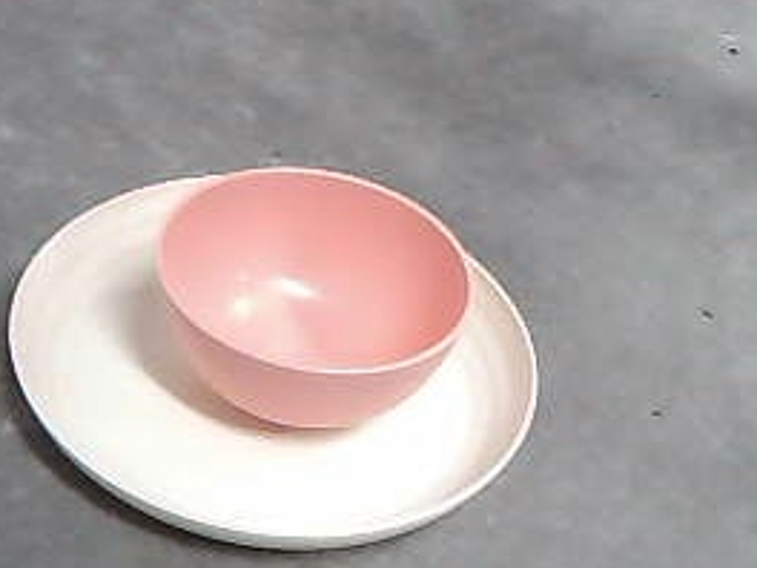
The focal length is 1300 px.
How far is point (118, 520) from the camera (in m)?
0.464
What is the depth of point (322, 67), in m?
0.697
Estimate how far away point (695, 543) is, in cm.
52.4
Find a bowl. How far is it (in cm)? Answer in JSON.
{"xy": [319, 291], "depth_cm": 54.8}
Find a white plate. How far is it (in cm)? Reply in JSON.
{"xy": [116, 391], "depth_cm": 49.6}
